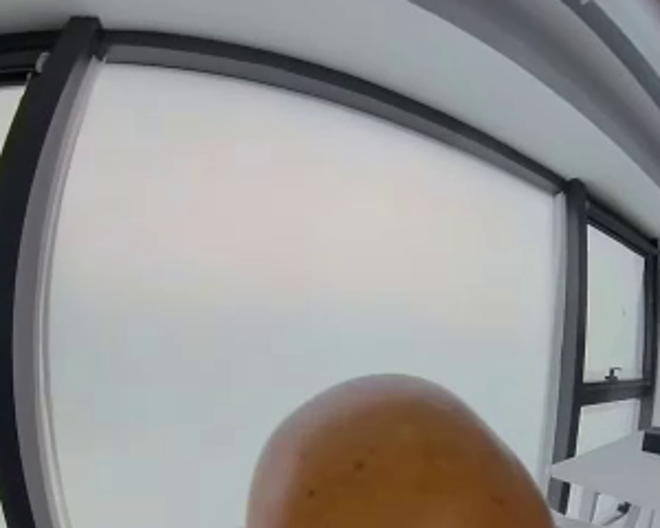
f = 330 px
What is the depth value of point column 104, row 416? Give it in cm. 61.9
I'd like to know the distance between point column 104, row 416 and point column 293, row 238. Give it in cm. 57.3
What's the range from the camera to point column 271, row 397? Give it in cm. 73.2
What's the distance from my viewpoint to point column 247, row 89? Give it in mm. 858
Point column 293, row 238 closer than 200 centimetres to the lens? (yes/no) yes
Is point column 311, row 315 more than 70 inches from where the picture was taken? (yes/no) no
